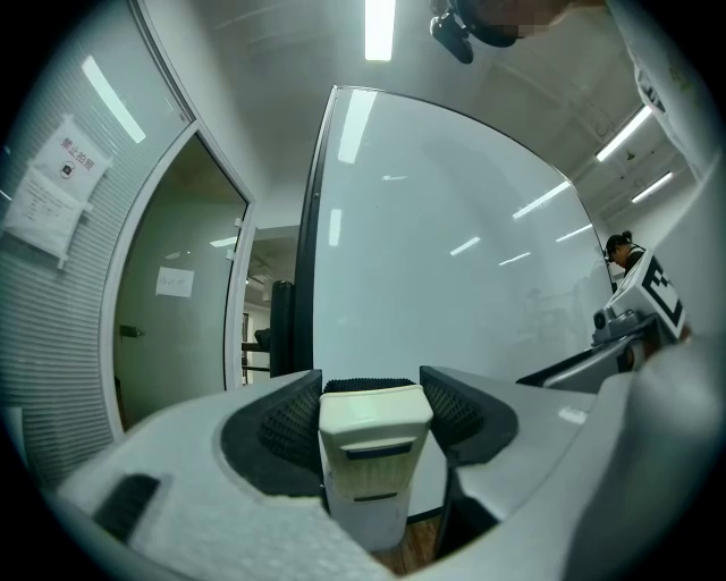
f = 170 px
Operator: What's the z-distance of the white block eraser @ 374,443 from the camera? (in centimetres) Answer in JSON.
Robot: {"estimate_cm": 5.5}
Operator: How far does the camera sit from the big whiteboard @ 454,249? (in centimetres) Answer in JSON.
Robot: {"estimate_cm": 20.7}
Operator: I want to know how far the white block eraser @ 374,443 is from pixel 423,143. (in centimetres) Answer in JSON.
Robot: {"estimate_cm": 41.0}
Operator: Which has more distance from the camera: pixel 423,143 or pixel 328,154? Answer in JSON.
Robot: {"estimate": "pixel 423,143"}
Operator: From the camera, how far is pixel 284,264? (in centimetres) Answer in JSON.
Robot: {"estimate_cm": 283.2}
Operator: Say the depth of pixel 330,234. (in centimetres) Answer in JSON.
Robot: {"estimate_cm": 18.5}
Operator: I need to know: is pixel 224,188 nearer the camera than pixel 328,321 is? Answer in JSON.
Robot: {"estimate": false}
